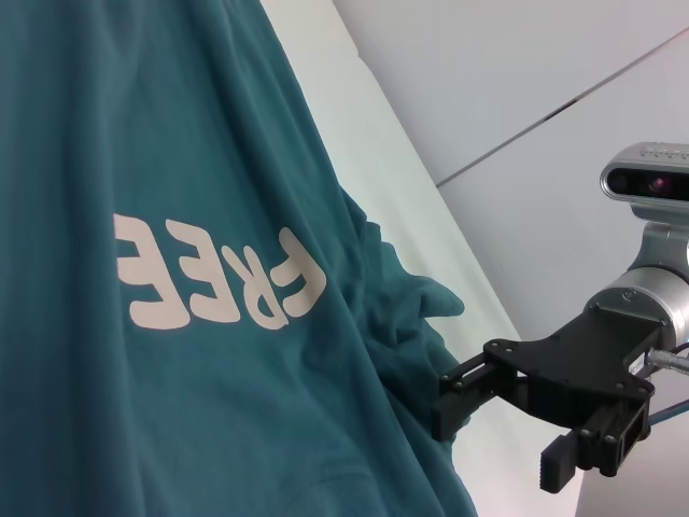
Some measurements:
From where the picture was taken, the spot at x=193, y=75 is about 16 inches away.
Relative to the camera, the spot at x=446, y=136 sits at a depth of 35 inches.
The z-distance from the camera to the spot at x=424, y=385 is 17 inches.
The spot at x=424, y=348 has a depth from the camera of 18 inches.
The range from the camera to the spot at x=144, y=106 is 13 inches.
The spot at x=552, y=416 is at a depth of 13 inches.
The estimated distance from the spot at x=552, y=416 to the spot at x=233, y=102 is 10 inches.
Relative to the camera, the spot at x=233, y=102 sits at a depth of 16 inches.
